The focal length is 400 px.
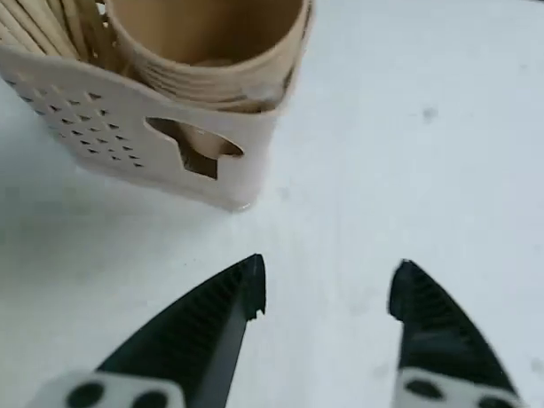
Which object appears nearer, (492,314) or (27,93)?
(27,93)

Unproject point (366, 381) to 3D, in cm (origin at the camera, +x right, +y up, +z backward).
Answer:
(7.1, -13.3, -29.8)

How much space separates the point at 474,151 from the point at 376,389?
22.3cm

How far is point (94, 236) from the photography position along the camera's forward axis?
0.956 ft

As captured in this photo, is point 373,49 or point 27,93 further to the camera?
point 373,49

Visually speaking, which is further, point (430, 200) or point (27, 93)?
point (430, 200)

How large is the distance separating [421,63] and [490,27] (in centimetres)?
9.8

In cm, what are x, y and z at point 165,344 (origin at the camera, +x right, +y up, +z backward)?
(-2.4, -3.1, -9.0)

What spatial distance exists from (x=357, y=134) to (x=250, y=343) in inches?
7.61

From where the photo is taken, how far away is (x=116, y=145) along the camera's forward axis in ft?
0.818

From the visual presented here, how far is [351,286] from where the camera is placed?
1.024 feet

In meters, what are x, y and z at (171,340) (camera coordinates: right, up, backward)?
(-0.023, -0.031, -0.092)

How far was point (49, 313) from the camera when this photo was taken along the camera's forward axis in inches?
10.84

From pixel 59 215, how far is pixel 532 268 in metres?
0.379

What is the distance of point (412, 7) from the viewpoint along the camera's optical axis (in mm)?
396

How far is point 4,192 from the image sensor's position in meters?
0.289

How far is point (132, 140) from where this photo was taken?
235 mm

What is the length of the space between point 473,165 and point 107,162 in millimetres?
305

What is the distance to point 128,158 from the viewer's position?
0.268 m

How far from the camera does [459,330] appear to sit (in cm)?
9.6

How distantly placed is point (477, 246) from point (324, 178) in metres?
0.143
